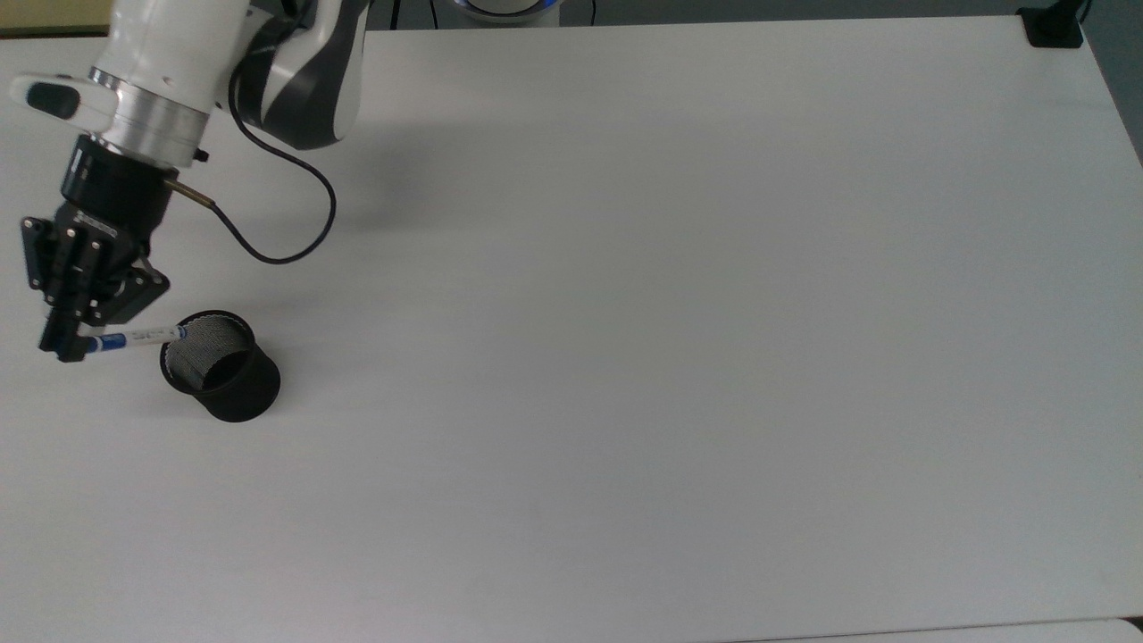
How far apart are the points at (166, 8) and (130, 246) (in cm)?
18.1
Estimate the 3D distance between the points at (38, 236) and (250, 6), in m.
0.256
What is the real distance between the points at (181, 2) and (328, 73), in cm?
12.5
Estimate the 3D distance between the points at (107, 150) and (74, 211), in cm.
5.5
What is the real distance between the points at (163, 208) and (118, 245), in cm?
4.4
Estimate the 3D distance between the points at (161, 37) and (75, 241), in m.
0.177
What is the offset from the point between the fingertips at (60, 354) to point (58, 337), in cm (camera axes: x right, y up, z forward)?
-0.1, 1.5, 0.0
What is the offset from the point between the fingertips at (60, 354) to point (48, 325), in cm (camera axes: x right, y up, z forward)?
-0.2, 2.4, -1.1
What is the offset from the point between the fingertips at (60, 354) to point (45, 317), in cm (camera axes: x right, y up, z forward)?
-0.8, 3.1, -0.6
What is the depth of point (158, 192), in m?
0.626
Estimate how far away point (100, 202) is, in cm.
60.1
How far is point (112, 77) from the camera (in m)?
0.584
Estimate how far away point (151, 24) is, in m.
0.580
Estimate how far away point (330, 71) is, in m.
0.677
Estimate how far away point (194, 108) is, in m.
0.614
